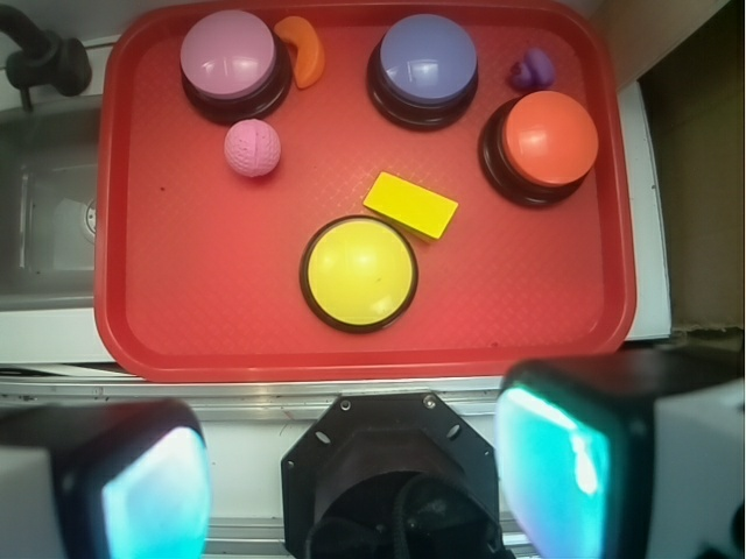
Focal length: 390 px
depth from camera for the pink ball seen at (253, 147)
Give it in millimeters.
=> I'd estimate 270 mm.
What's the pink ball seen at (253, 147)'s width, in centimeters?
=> 4.0 cm, roughly.
